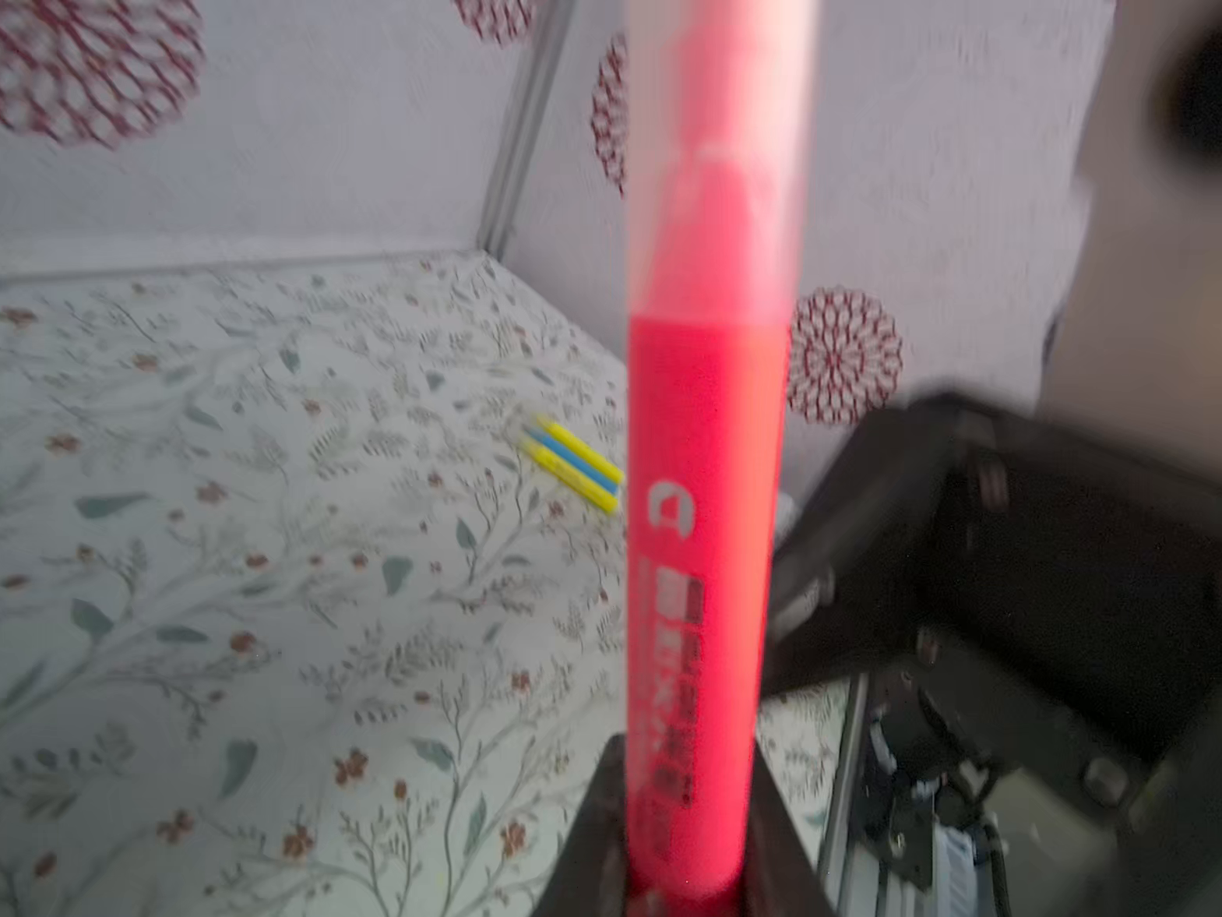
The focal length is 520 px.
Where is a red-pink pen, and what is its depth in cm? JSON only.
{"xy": [722, 56], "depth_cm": 4.0}
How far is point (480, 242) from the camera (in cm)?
82.2
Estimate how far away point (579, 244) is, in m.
0.793
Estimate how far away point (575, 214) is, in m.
0.779
